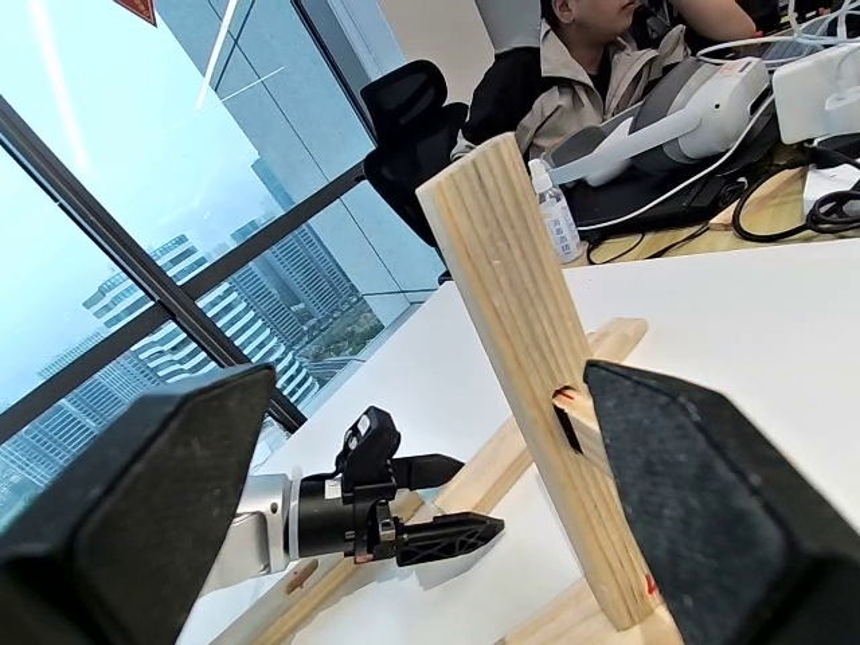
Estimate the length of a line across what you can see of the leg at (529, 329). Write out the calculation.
True size ≈ 22.0 cm
Opposite edges: (463, 161), (643, 619)
Size in pixels = sqrt((643 - 463)^2 + (619 - 161)^2) = 492 px
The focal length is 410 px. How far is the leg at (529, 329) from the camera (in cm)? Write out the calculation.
Distance = focal length * true size / size in pixels = 410 * 22.0 / 492 = 18.3 cm
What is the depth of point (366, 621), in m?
0.298
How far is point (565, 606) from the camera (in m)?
0.213
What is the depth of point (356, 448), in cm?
27.7
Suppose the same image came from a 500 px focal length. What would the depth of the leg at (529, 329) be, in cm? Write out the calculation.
Distance = focal length * true size / size in pixels = 500 * 22.0 / 492 = 22.4 cm
